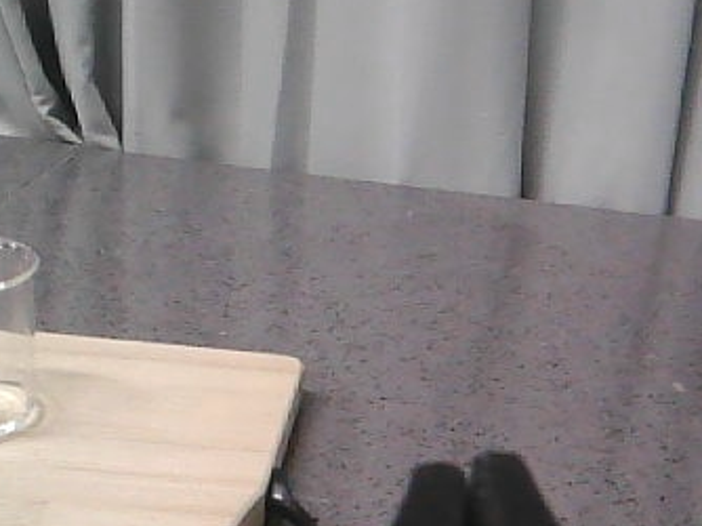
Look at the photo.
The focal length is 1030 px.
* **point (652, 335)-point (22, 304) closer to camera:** point (22, 304)
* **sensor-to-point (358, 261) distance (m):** 0.619
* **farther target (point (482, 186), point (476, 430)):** point (482, 186)
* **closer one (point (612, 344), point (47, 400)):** point (47, 400)
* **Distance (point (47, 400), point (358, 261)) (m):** 0.244
